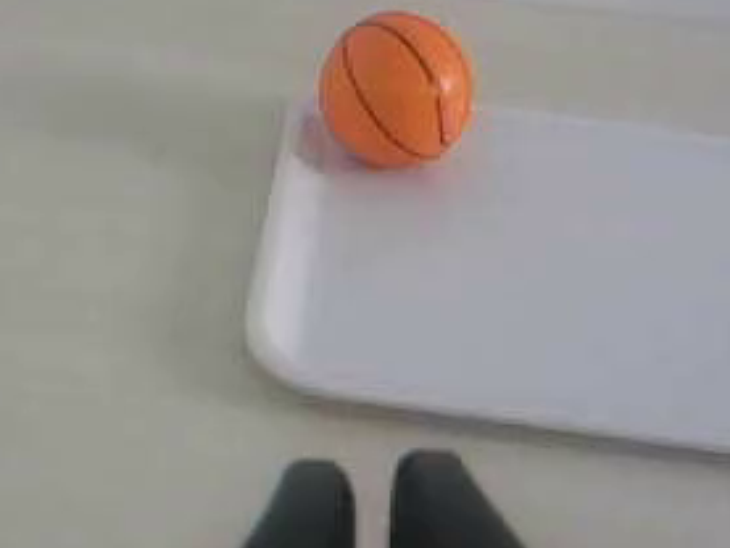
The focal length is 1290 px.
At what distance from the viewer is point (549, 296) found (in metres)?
0.454

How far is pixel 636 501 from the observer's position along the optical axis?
0.379 meters

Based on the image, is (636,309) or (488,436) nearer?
(488,436)

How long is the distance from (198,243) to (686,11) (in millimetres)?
339

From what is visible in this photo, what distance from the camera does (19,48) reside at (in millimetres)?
560

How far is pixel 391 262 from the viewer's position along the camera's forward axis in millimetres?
460

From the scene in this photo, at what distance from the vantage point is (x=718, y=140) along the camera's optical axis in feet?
1.832

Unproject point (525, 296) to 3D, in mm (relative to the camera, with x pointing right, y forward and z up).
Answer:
(56, 453, -8)

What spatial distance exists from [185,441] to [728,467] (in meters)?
0.164

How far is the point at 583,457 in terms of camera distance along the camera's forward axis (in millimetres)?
392

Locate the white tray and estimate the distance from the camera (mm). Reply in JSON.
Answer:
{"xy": [691, 375], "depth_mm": 428}

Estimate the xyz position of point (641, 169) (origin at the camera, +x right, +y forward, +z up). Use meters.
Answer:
(0.115, 0.538, 0.043)

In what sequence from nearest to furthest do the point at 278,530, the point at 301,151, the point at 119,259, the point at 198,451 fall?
the point at 278,530, the point at 198,451, the point at 119,259, the point at 301,151

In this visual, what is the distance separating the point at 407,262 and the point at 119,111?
0.145 metres

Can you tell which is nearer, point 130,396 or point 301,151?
point 130,396

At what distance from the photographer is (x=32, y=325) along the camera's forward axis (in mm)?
408

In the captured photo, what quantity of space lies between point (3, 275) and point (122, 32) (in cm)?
19.2

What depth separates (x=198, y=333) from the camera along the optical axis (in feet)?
1.361
